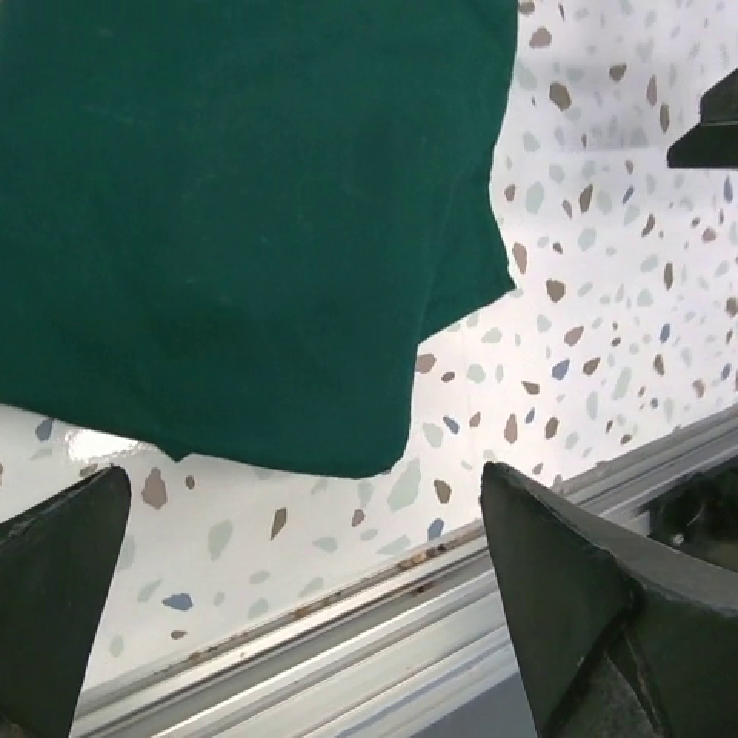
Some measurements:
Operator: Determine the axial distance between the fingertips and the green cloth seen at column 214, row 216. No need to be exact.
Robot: 0.13 meters.
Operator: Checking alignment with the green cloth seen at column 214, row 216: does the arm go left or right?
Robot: Left.
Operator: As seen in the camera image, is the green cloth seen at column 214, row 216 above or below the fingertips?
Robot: Above.
